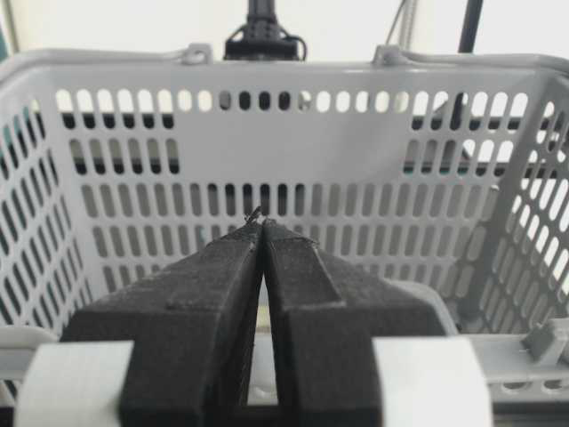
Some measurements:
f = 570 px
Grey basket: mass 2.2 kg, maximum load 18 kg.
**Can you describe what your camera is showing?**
A dark gripper with two fingers close together is in front of a grey basket with rows of slots in its walls, and some dark equipment and cables are behind it.

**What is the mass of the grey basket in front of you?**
The grey basket has a mass of 2.2 kg.

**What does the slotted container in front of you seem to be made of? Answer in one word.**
Plastic

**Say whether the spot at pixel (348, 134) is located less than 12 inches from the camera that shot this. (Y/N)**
N

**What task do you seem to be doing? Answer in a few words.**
Reaching into a basket

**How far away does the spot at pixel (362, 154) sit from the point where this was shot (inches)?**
19.3

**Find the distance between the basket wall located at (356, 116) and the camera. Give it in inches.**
18.6

